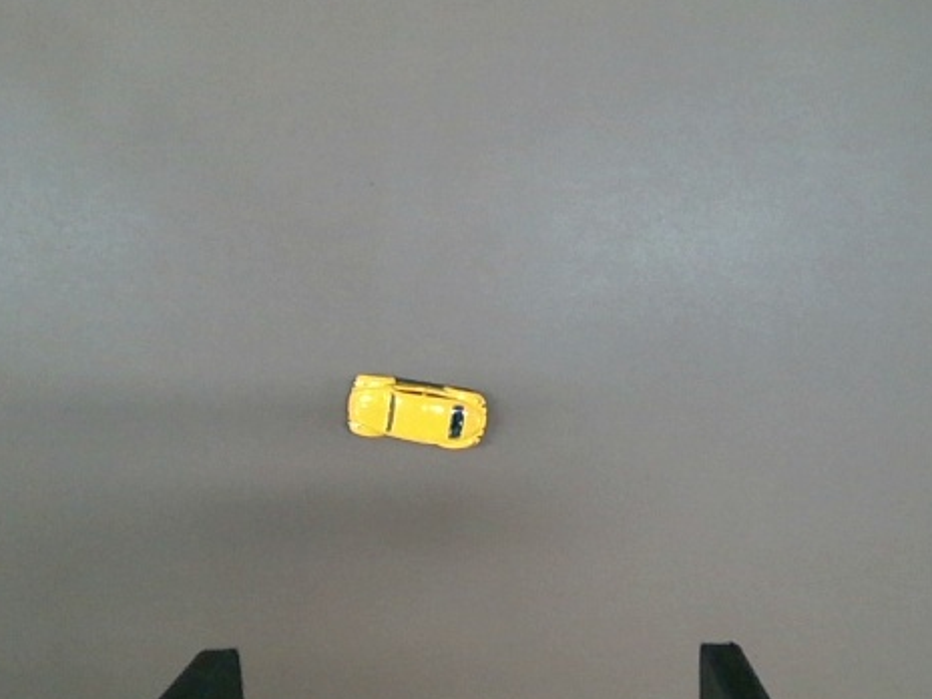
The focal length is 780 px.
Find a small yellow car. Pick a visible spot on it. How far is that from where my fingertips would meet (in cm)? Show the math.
Where the fingertips would meet: at (474, 657), depth ≈ 16.4 cm
Small yellow car: at (406, 410), depth ≈ 56.7 cm
Forward = object depth - fingertip depth = 56.7 - 16.4 = 40.3 cm
Right of the fingertips ≈ -7.5 cm
Down from the fingertips ≈ -3.4 cm
Total distance = sqrt(forward^2 + right^2 + down^2) = sqrt(40.3^2 + (-7.5)^2 + (-3.4)^2) = 41.1 cm
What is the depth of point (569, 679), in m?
0.623
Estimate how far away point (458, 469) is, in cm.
61.0
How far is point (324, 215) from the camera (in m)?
0.595
